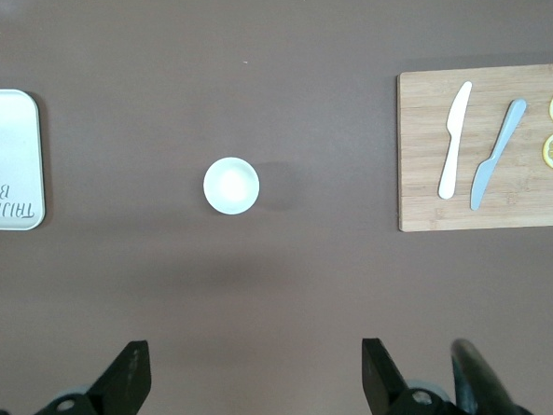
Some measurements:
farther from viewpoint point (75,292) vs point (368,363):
point (75,292)
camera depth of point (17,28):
55.8 centimeters
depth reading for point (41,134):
57.4 centimeters
